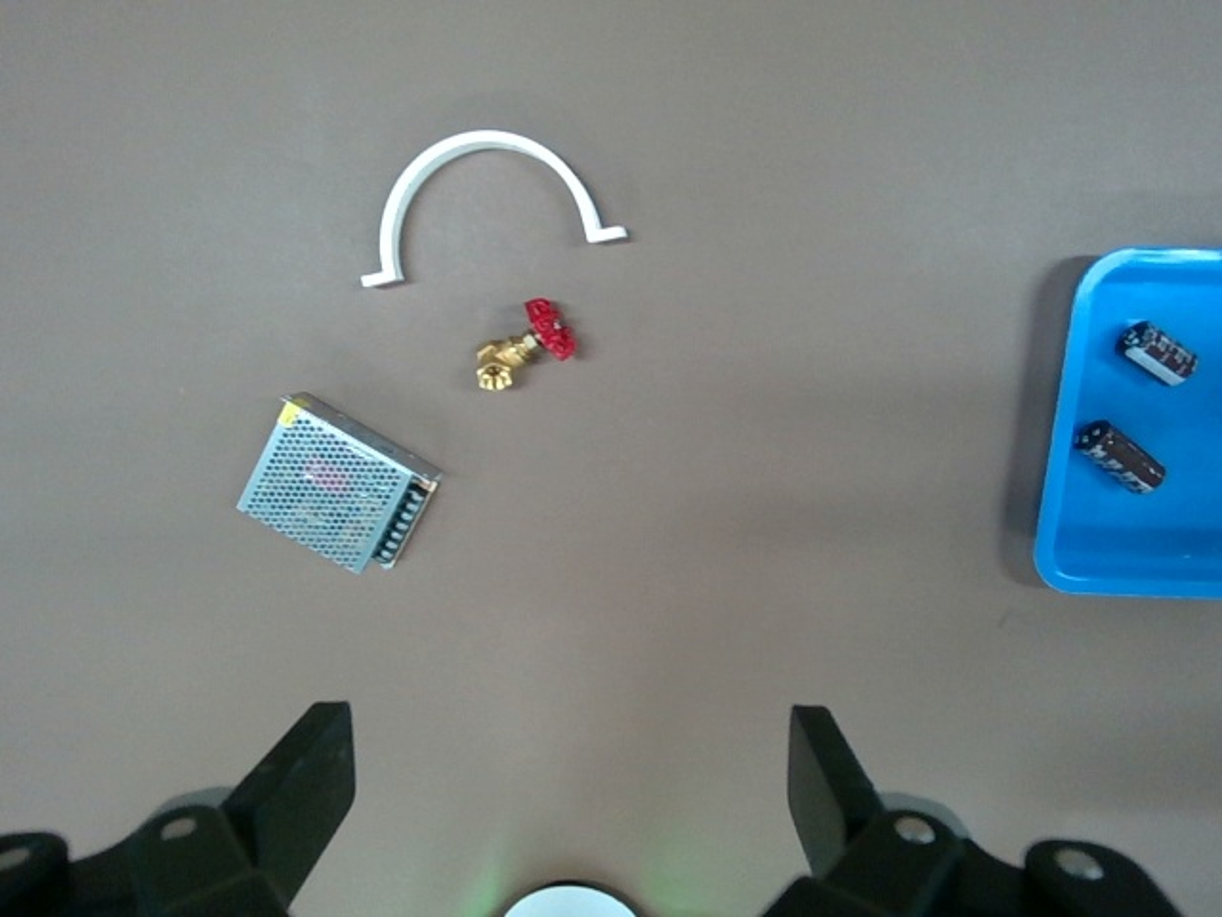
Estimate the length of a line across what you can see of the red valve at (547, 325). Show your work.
True span ≈ 4.9 cm
Edges: (531, 301), (569, 356)
Span in pixels = √((569 − 531)² + (356 − 301)²) = 67 px
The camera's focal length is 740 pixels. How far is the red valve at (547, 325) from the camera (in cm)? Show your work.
Depth = focal length × true span ÷ span in pixels = 740 × 4.9 ÷ 67 = 54.1 cm
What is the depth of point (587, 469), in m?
0.603
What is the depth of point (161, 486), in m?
0.616
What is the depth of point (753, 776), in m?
0.661
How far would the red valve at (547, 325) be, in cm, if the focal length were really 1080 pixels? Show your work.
Depth = focal length × true span ÷ span in pixels = 1080 × 4.9 ÷ 67 = 79.0 cm
